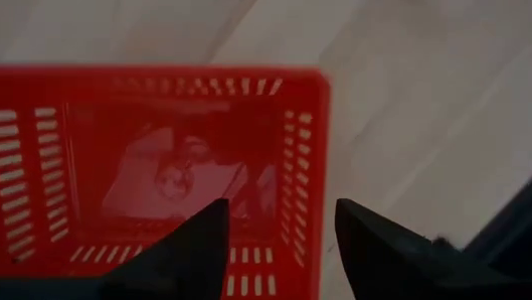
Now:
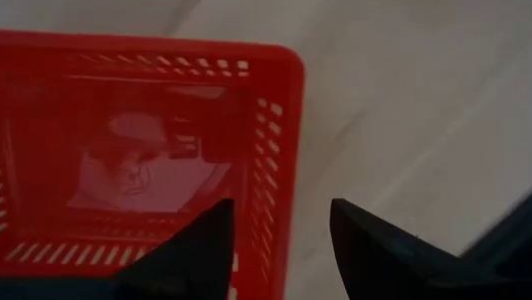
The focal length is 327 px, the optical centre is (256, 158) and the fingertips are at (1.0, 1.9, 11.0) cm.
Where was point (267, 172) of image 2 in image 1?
[298, 172]
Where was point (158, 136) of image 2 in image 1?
[199, 147]
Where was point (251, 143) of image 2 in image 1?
[281, 148]
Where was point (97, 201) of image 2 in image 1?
[146, 207]
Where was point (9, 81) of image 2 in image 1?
[73, 105]
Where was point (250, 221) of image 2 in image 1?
[281, 217]
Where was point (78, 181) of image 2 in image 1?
[130, 189]
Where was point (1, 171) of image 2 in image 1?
[65, 183]
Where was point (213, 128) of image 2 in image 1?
[248, 138]
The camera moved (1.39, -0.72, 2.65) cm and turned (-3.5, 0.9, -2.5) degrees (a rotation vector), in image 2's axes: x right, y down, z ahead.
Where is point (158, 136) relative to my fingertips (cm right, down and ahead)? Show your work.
Same point in image 1: (199, 147)
Lens distortion: small
Corrected for the turn = (199, 147) rotated by (3.5, -0.9, 2.5) degrees = (194, 124)
Parallax in x = 194 - 158 = 36 px
Pixels from centre = 194 - 256 = -62 px
Depth = (focal length * move right - pixels from centre * move ahead) / parallax = (327 * 1.39 - (-62) * 2.65) / 36 = (454.53 - (-164.3)) / 36 = 618.83 / 36 = 17.2 cm
Right of the camera = (x - centre x) * depth / focal length = (158 - 256) * 17.2 / 327 = -5.2 cm
Down from the camera = (y - centre y) * depth / focal length = (136 - 158) * 17.2 / 327 = -1.2 cm
Offset = (right, down, depth) - fingertips = (-5.2, -1.2, 17.2) - (1.0, 1.9, 11.0) = (-6.2, -3.1, 6.2) cm
Between the fingers? no
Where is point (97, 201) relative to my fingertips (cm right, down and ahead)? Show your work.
Same point in image 1: (146, 207)
Lens distortion: small
Corrected for the turn = (146, 207) rotated by (3.5, -0.9, 2.5) degrees = (139, 182)
Parallax in x = 139 - 97 = 42 px
Pixels from centre = 139 - 256 = -117 px
Depth = (focal length * move right - pixels from centre * move ahead) / parallax = (327 * 1.39 - (-117) * 2.65) / 42 = (454.53 - (-310.05)) / 42 = 764.58 / 42 = 18.2 cm
Right of the camera: about -9.0 cm
Down from the camera: about 2.4 cm
Offset = (right, down, depth) - fingertips = (-9.0, 2.4, 18.2) - (1.0, 1.9, 11.0) = (-10.0, 0.5, 7.2) cm
Between the fingers? no
